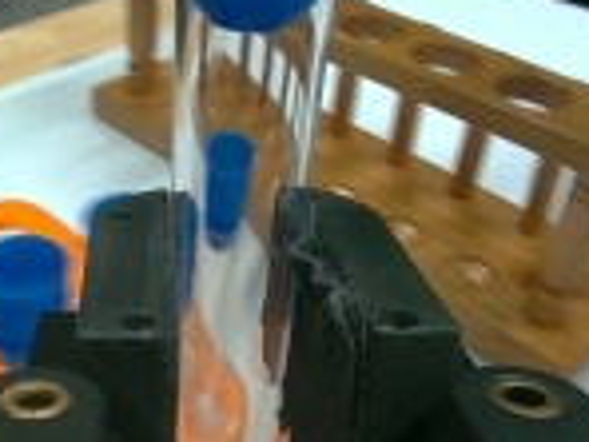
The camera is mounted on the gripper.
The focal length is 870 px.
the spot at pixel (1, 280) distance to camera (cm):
13.2
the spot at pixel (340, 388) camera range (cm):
7.6
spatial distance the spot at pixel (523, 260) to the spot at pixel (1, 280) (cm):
22.8
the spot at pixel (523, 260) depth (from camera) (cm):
32.3
